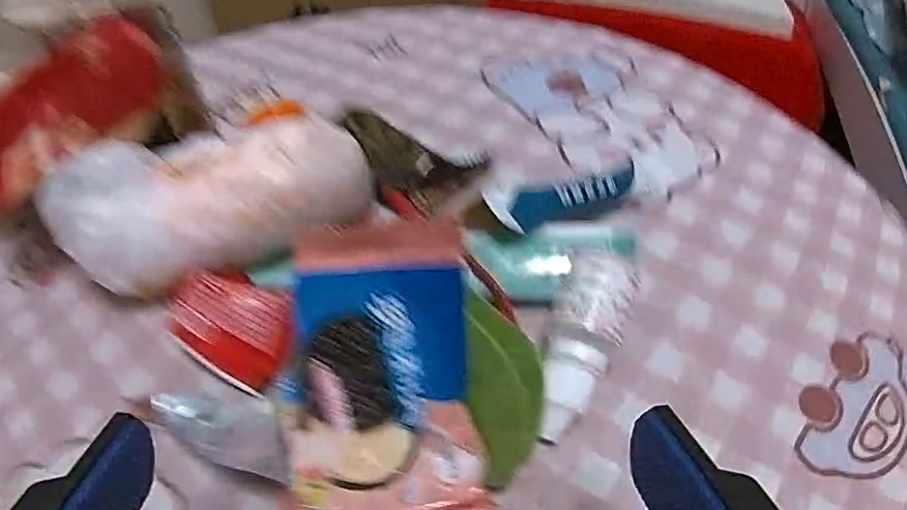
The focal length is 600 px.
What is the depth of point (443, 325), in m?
0.153
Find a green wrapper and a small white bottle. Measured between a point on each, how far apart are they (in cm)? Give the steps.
Green wrapper: at (506, 387), depth: about 15.8 cm
Small white bottle: at (573, 358), depth: about 17.0 cm
Offset in the image plane: about 2.4 cm
Depth offset = 17.0 - 15.8 = 1.2 cm
Straight-line distance = sqrt(offset in the image plane^2 + depth offset^2) = sqrt(2.4^2 + 1.2^2) = 2.7 cm
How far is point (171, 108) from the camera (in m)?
0.212
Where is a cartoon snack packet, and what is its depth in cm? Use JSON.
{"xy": [380, 406], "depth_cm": 15.3}
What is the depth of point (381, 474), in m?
0.147
